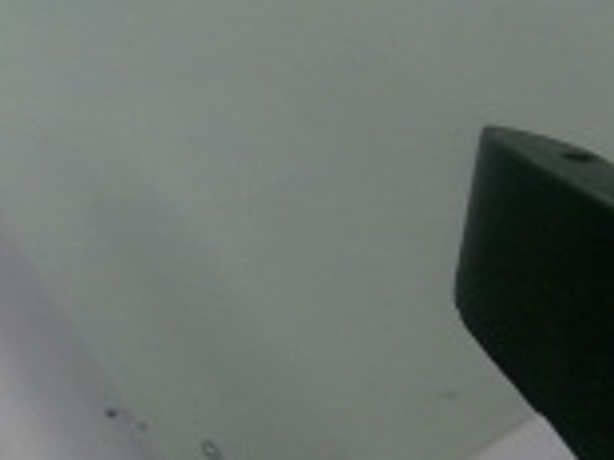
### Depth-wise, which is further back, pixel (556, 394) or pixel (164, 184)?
Pixel (164, 184), by depth.

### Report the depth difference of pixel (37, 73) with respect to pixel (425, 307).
Pixel (37, 73) is farther by 1.2 in.

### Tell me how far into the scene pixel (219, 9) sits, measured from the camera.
Roughly 7.6 in.

